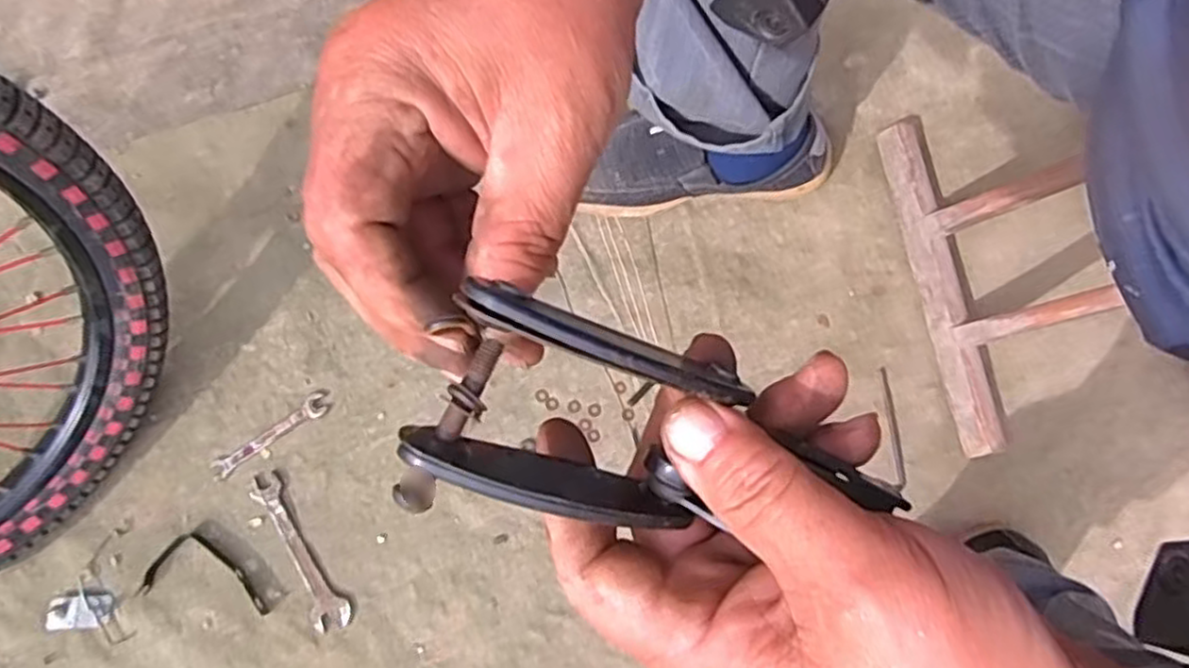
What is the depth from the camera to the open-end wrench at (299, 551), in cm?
65.0
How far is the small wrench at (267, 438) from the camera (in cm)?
67.7
